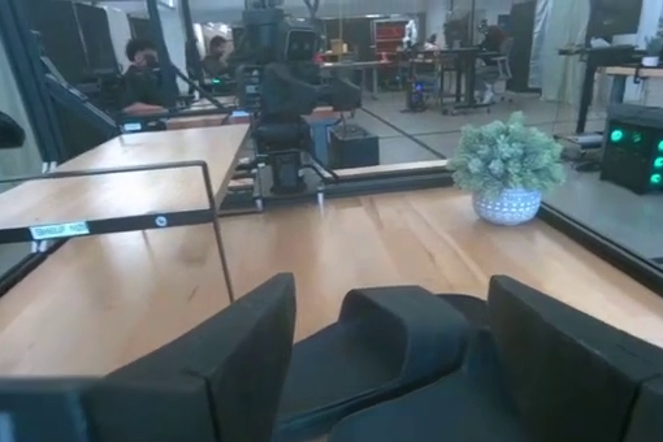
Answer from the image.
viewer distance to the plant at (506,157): 22 in
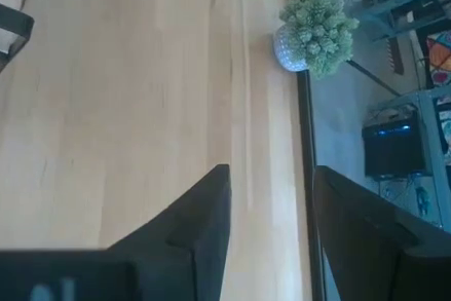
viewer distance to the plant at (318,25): 22 in
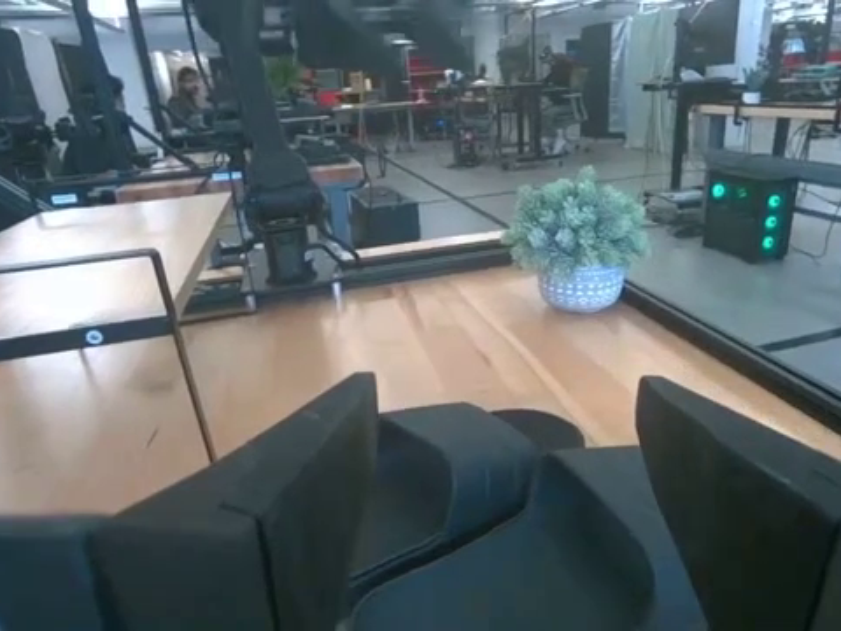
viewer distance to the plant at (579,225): 23 in
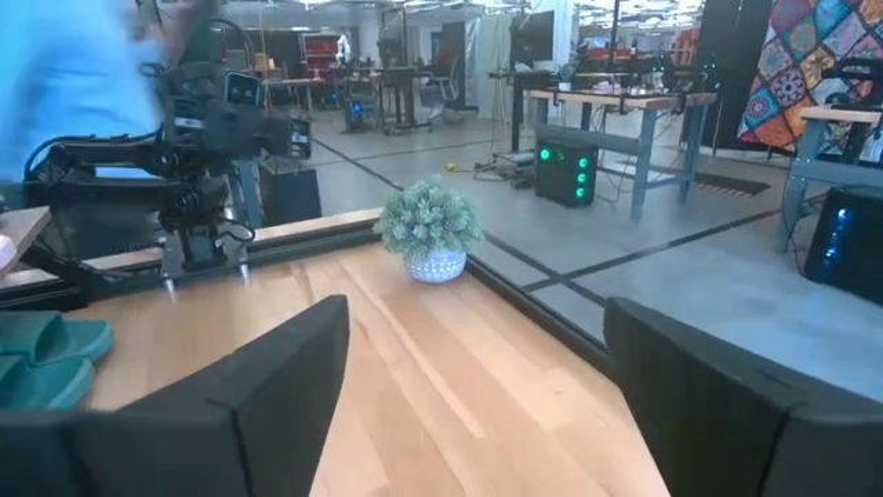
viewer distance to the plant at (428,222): 24 in
